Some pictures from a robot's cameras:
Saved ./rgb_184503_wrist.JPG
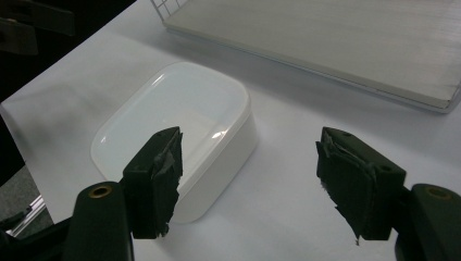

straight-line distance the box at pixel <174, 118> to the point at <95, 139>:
75 millimeters
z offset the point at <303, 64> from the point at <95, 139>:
54 millimeters
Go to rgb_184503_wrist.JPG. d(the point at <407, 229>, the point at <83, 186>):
299 millimeters
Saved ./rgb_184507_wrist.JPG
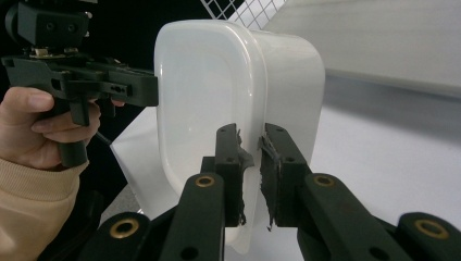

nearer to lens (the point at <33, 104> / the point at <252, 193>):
the point at <252, 193>
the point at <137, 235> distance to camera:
52 millimeters
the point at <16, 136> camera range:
231 millimeters
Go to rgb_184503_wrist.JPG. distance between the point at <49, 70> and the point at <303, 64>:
473 millimeters
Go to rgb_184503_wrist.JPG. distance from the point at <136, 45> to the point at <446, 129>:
424 millimeters
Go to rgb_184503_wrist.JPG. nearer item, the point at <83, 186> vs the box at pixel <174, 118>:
the box at pixel <174, 118>
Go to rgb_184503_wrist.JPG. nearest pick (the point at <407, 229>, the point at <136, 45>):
the point at <407, 229>
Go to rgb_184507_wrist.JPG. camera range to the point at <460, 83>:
198 millimeters
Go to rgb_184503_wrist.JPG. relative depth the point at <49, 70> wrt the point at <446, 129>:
264 millimeters
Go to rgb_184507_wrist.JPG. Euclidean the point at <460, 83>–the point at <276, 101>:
191 millimeters
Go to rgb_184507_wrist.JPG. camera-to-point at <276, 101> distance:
117 millimeters
